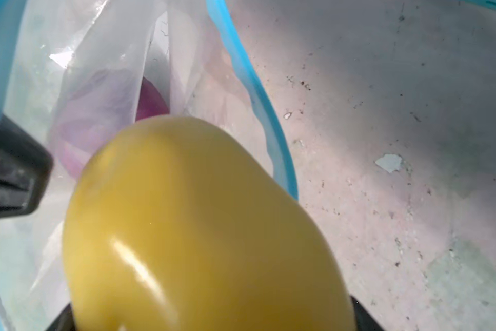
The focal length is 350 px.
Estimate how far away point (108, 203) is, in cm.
7.7
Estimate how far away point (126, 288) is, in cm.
7.2
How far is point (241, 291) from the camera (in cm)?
6.9
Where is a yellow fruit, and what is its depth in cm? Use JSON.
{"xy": [206, 259], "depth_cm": 7.1}
